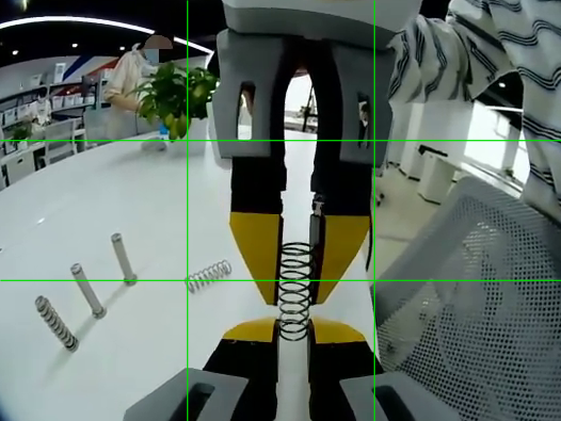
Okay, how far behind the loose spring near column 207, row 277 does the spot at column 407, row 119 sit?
approx. 3762 millimetres
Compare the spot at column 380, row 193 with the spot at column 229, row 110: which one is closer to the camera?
the spot at column 229, row 110
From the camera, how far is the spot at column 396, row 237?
approx. 1931 millimetres
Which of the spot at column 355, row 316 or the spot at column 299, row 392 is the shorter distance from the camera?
the spot at column 299, row 392
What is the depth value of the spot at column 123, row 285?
approx. 192 millimetres
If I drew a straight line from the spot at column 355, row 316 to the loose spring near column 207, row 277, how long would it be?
approx. 156 millimetres
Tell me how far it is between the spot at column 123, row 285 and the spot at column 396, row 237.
approx. 2157 millimetres
